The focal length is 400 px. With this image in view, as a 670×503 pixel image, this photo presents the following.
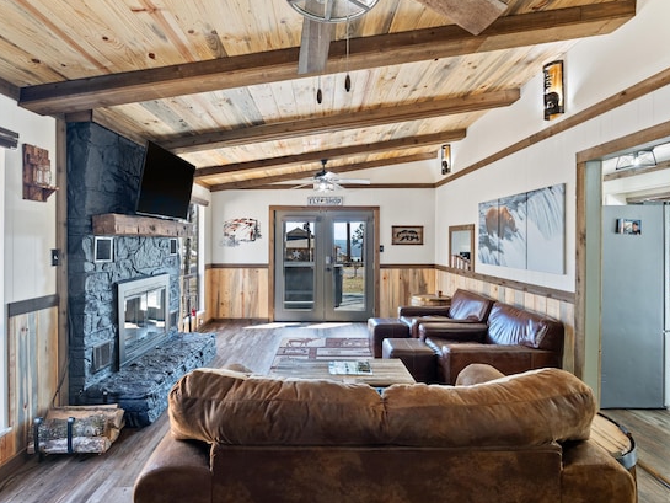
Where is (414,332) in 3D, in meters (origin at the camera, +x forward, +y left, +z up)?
(4.47, -0.89, -0.91)

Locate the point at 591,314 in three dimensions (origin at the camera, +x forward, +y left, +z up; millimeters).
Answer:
(3159, -1996, -487)

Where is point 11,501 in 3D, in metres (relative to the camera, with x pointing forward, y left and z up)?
(2.19, 1.83, -1.41)

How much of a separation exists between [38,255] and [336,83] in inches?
103

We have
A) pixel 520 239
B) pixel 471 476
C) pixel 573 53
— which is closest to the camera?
pixel 471 476

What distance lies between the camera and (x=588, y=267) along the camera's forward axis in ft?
10.3

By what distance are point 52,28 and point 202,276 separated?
501cm

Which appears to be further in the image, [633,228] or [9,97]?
[633,228]

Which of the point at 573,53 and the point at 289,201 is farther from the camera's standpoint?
the point at 289,201

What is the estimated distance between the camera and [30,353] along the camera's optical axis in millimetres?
2619

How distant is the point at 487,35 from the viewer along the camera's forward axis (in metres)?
2.57

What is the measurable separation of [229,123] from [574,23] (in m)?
2.96

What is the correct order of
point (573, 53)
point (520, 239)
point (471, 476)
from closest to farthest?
point (471, 476), point (573, 53), point (520, 239)

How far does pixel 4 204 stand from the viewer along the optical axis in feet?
7.88

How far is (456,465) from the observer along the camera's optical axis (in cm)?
135

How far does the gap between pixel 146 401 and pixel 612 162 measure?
5587mm

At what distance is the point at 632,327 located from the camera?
137 inches

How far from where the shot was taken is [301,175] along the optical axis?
6.93 m

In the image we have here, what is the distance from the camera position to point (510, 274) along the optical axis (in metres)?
4.38

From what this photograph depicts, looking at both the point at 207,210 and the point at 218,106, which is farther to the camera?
the point at 207,210

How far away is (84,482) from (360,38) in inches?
129

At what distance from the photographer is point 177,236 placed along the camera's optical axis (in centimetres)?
422

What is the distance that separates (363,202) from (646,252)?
4352 mm
